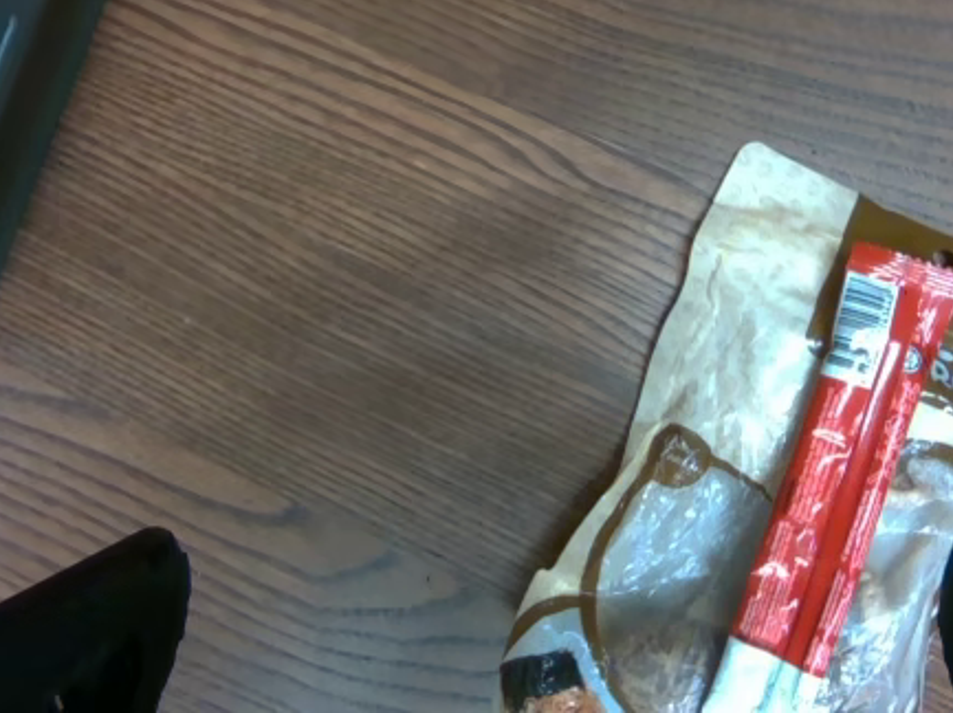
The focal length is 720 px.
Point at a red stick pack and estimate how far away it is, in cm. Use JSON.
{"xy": [901, 293], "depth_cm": 21.4}
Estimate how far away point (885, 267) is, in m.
0.22
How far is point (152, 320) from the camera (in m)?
0.27
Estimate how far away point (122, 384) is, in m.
0.27
